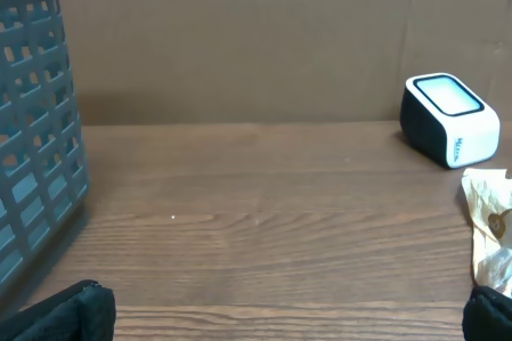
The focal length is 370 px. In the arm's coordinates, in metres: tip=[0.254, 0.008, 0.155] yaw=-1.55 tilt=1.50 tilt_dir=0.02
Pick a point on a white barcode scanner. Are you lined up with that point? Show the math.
White barcode scanner: at (449, 122)
Going straight down, the gripper lands: below the picture
Offset right in the picture ≈ 0.204 m
Offset up in the picture ≈ 0.360 m
Picture right, in the arm's axes = (cos(yaw), sin(yaw)) = (cos(-1.55), sin(-1.55)) = (0.021, -1.000)
Picture up, in the arm's axes = (-sin(yaw), cos(yaw)) = (1.000, 0.021)
Move = offset right * picture right + offset up * picture up = 0.204 * (0.021, -1.000) + 0.360 * (1.000, 0.021) = (0.364, -0.196) m
Goal = tip + move = (0.254, 0.008) + (0.364, -0.196) = (0.618, -0.188) m
Distance to move = sqrt(0.364^2 + (-0.196)^2) = 0.413 m
Lined up (within 0.02 m)? 0.413 >= 0.02, so no
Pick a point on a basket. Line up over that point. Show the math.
Basket: at (3, 177)
Going straight down, the gripper lands: below the picture
Offset right in the picture ≈ -0.196 m
Offset up in the picture ≈ 0.153 m
Picture right, in the arm's axes = (cos(yaw), sin(yaw)) = (cos(-1.55), sin(-1.55)) = (0.021, -1.000)
Picture up, in the arm's axes = (-sin(yaw), cos(yaw)) = (1.000, 0.021)
Move = offset right * picture right + offset up * picture up = -0.196 * (0.021, -1.000) + 0.153 * (1.000, 0.021) = (0.149, 0.199) m
Goal = tip + move = (0.254, 0.008) + (0.149, 0.199) = (0.403, 0.207) m
Distance to move = sqrt(0.149^2 + 0.199^2) = 0.249 m
Lined up to begin with (within 0.02 m)? 0.249 >= 0.02, so no
